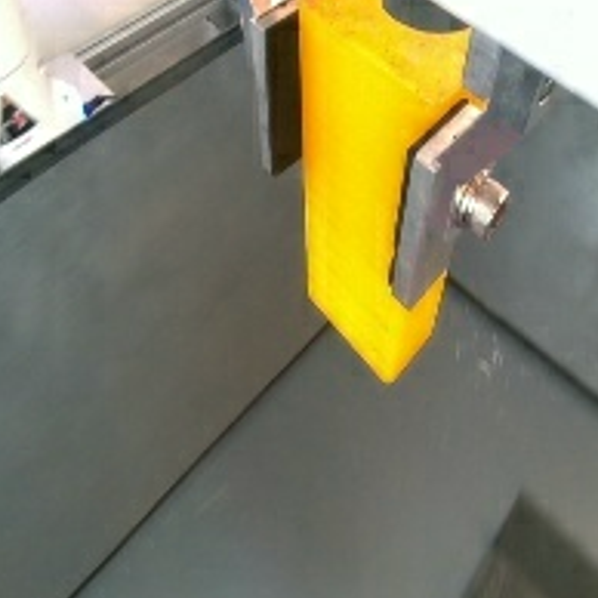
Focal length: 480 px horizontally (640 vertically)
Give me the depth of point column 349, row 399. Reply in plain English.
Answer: The depth of point column 349, row 399 is 43.8 centimetres.
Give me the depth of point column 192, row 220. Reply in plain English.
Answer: The depth of point column 192, row 220 is 40.9 centimetres.
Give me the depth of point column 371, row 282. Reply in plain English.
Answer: The depth of point column 371, row 282 is 16.9 centimetres.
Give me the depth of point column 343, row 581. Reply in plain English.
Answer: The depth of point column 343, row 581 is 36.2 centimetres.
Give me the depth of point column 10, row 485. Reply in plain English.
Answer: The depth of point column 10, row 485 is 34.5 centimetres.
